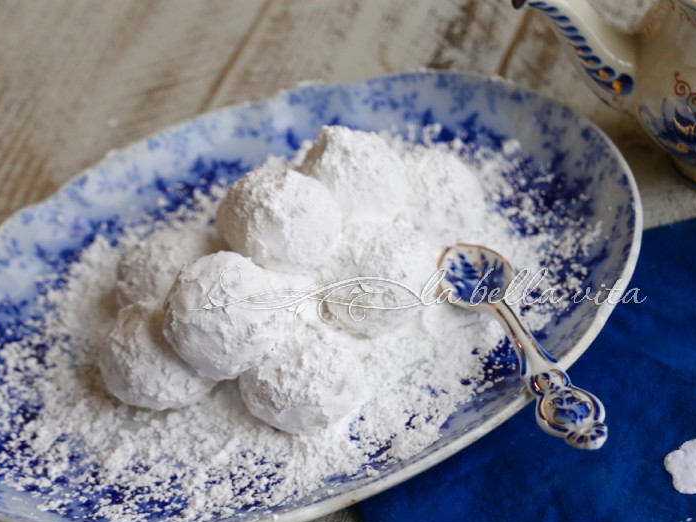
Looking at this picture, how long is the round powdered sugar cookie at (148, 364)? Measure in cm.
3.6cm

